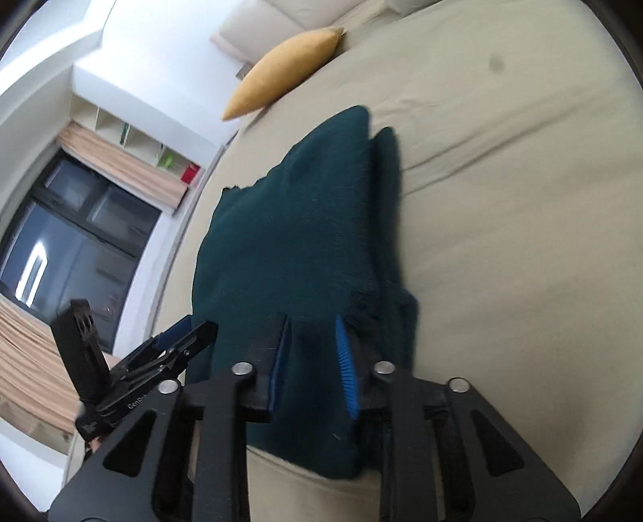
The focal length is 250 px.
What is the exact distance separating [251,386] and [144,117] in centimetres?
290.3

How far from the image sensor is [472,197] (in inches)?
4.91

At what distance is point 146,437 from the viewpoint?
49mm

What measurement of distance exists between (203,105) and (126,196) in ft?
5.716

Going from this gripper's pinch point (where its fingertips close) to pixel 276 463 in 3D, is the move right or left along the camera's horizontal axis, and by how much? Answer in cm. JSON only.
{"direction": "left", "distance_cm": 2.9}

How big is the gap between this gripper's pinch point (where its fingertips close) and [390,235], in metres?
0.079

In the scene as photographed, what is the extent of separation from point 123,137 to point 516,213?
12.117ft

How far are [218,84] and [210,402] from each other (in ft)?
8.046

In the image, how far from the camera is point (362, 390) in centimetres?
7.1

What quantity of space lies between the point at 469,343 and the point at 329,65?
70.5cm

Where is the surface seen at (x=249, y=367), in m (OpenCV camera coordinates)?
(-0.023, 0.034, 0.078)

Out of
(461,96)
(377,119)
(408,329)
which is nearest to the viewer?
(408,329)

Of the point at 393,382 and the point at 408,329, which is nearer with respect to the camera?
the point at 393,382

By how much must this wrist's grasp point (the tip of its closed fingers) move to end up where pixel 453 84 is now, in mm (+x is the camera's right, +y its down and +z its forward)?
(136, -217, 40)

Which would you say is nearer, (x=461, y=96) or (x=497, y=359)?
(x=497, y=359)

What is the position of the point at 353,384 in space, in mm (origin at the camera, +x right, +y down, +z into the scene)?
(12, 39, 75)

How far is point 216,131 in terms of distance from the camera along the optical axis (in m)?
1.929

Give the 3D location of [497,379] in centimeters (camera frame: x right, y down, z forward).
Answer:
(8.1, 5.0, 8.1)

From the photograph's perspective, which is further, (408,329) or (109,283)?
(109,283)

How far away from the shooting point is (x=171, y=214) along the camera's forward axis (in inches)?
106.80

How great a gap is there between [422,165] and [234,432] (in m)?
0.191

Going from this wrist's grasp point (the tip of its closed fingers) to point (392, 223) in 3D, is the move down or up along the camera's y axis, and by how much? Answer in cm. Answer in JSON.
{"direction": "up", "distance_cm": 6.6}

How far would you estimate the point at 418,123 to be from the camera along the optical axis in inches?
7.22

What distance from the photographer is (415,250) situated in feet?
0.464

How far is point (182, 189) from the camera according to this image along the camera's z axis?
103.60 inches

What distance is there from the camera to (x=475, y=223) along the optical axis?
11.9cm

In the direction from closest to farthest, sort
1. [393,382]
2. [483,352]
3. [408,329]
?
[393,382], [483,352], [408,329]
